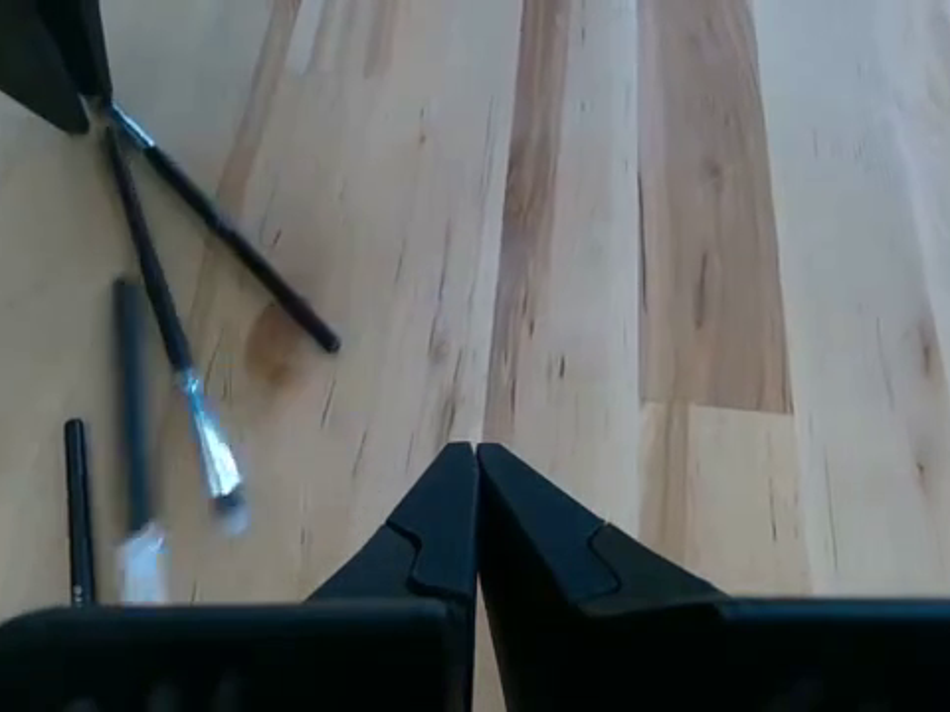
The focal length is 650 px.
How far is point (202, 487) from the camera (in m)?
0.181
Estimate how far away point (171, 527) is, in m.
0.177
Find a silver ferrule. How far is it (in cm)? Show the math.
Position in the image: (222, 475)
Edge pixels: (196, 376), (227, 497)
Size in the image = sqrt((227 - 196)^2 + (497 - 376)^2) = 125 px
Physical size ≈ 3.8 cm
Distance from the camera = focal length * physical size / size in the image = 650 * 3.8 / 125 = 19.8 cm
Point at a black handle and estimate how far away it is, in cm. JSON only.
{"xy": [200, 204], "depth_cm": 21.9}
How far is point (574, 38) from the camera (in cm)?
24.2
